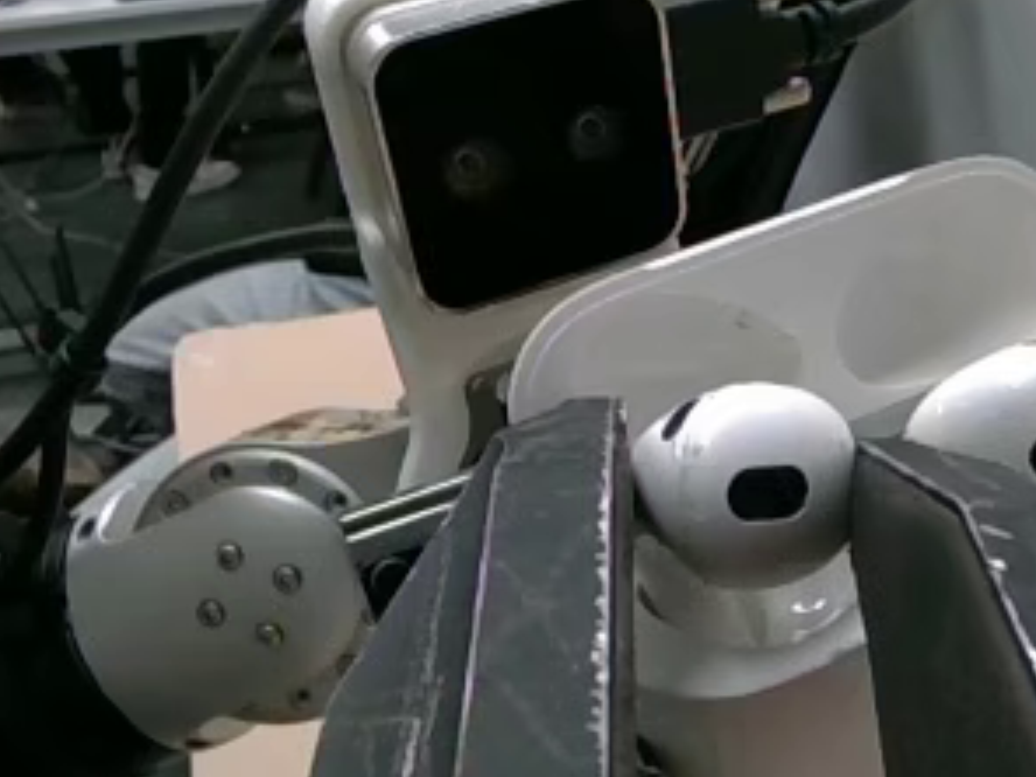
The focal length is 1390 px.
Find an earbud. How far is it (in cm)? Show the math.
Position in the image: (743, 470)
Endpoints: (742, 386), (742, 586)
Apparent span = 586 − 386 = 200 px
True span ≈ 1.5 cm
Depth = focal length × true span / apparent span = 1390 × 1.5 / 200 = 10.4 cm
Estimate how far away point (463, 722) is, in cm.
6.3
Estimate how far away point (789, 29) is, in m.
0.206
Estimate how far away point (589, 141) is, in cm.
18.8
